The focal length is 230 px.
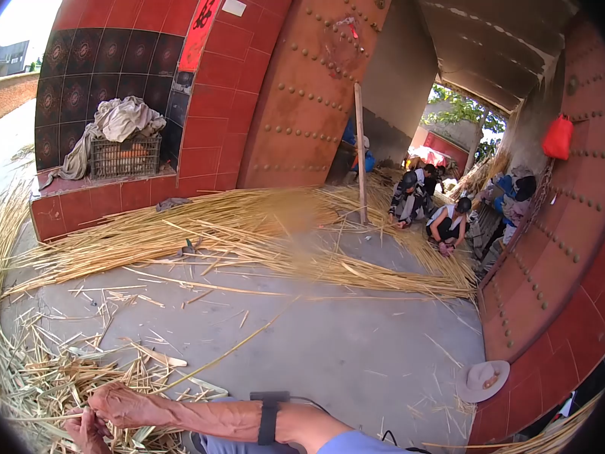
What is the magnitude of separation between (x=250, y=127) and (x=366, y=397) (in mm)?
1660

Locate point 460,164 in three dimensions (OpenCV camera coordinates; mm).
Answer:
(4222, -1593, 4980)

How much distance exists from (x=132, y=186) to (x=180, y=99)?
561 millimetres

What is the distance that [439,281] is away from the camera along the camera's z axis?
1.507 metres

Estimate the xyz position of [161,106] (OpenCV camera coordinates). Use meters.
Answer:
(-0.903, -0.761, 1.141)

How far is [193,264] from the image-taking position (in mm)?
1058

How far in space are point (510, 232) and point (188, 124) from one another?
2554 millimetres

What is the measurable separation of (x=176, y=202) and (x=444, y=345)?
1.797 metres

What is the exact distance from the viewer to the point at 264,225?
1453mm

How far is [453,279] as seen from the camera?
158.3 centimetres

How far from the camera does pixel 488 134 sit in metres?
3.205

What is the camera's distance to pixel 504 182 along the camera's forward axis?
5.450ft

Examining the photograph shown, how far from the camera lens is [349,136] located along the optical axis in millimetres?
2187

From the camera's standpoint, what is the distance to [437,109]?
4.192m

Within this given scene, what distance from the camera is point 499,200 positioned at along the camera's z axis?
5.409 feet

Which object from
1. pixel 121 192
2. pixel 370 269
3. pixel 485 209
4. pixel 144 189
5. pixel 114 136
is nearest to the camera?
pixel 114 136

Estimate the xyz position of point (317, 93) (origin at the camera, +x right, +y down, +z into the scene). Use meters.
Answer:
(0.124, -1.042, 1.600)

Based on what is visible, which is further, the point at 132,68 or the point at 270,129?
the point at 270,129

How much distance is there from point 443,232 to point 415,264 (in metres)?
0.534

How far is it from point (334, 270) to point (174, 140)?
1.204 meters

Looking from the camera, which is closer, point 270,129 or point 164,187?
point 164,187

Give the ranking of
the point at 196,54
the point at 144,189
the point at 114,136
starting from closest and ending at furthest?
the point at 114,136, the point at 196,54, the point at 144,189

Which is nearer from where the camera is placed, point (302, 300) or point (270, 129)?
point (302, 300)
